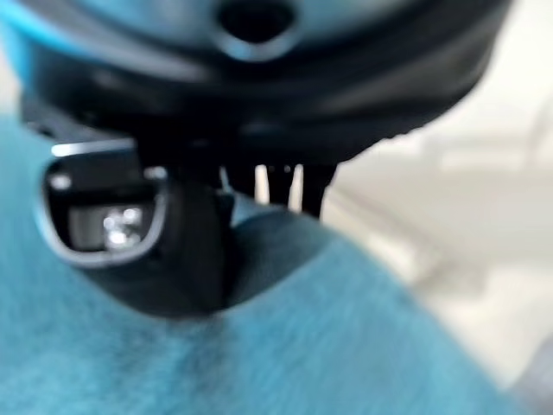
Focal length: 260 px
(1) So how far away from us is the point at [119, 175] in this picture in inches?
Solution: approx. 2.2 in
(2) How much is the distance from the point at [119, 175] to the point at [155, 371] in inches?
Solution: approx. 2.0 in
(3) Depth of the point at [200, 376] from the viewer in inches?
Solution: approx. 2.9 in
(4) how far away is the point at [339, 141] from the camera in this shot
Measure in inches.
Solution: approx. 2.5 in
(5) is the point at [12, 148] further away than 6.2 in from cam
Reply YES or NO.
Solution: NO
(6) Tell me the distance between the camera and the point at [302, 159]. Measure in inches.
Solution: approx. 2.8 in
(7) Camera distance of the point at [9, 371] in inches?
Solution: approx. 2.5 in
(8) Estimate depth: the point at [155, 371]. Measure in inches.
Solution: approx. 2.7 in
